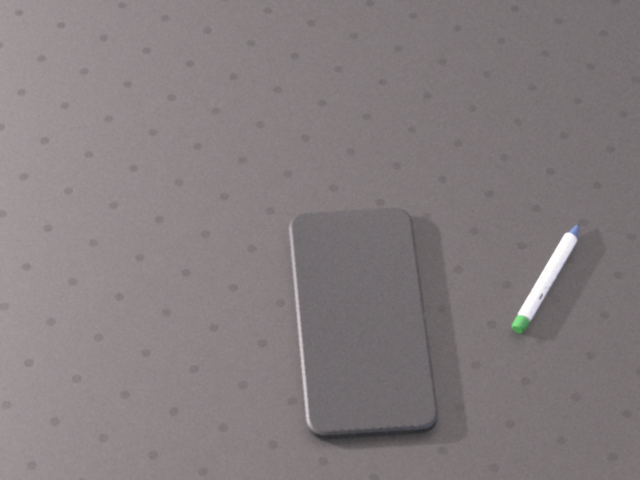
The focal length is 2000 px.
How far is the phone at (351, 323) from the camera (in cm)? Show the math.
Physical size ≈ 7.6 cm
Edges: (298, 329), (424, 317)
Apparent size = √((424 - 298)² + (329 - 317)²) = 127 px
Distance from the camera = focal length × physical size / apparent size = 2000 × 7.6 / 127 = 119.7 cm
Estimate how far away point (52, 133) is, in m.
1.29
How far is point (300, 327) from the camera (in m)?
1.19
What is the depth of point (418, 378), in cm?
117.4
